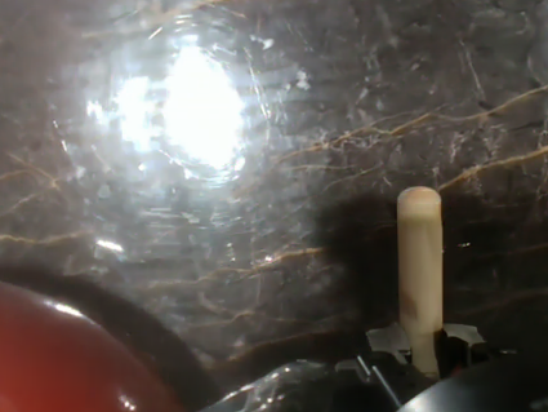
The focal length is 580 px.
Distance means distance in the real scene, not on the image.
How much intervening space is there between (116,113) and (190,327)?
0.09 meters

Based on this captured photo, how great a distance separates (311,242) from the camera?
0.23 metres

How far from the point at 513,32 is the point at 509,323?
0.380 ft

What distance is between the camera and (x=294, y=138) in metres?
0.23

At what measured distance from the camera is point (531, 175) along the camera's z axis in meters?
0.23

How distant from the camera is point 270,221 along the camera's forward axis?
0.23 meters

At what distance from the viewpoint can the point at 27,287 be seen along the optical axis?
227 millimetres

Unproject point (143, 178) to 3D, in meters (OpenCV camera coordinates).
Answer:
(-0.049, -0.010, 0.226)

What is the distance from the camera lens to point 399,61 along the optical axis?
22.4 cm

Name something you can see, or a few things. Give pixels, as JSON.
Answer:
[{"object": "stick", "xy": [418, 265]}]

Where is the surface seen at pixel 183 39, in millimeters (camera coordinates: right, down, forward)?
(-33, -62, 223)

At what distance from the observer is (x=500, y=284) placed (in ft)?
0.75

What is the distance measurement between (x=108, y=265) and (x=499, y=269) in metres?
0.15

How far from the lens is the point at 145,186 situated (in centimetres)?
22.6

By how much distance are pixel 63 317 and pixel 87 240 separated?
0.159 ft
